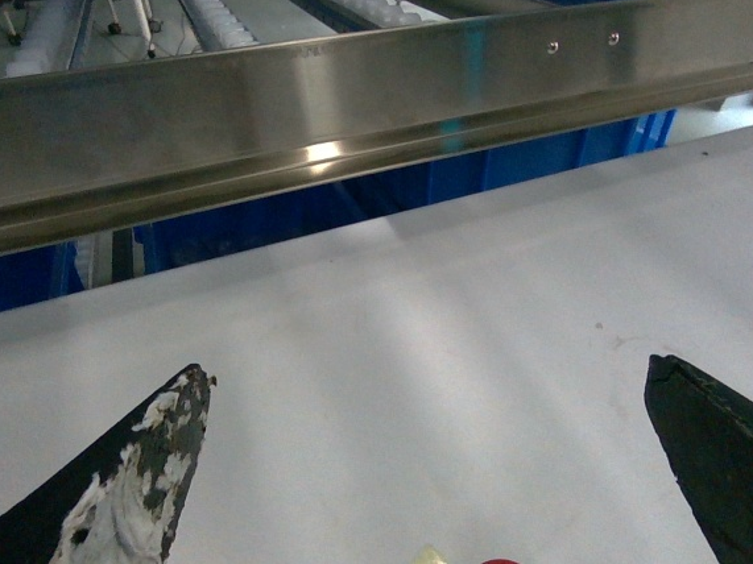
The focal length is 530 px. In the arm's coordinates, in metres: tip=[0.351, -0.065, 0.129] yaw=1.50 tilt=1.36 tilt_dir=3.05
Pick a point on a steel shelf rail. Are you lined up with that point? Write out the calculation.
Steel shelf rail: at (67, 154)
Going straight down, the gripper lands: below the image
Gap right in the image ≈ -0.179 m
Gap up in the image ≈ 0.199 m
Image right, in the arm's axes = (cos(yaw), sin(yaw)) = (cos(1.50), sin(1.50)) = (0.071, 0.997)
Image up, in the arm's axes = (-sin(yaw), cos(yaw)) = (-0.997, 0.071)
Move = gap right × image right + gap up × image up = -0.179 × (0.071, 0.997) + 0.199 × (-0.997, 0.071) = (-0.211, -0.164) m
Target = tip + move = (0.351, -0.065) + (-0.211, -0.164) = (0.140, -0.229) m
Length of the move = √((-0.211)² + (-0.164)²) = 0.267 m
Lined up (within 0.02 m)? 0.267 ≥ 0.02, so no
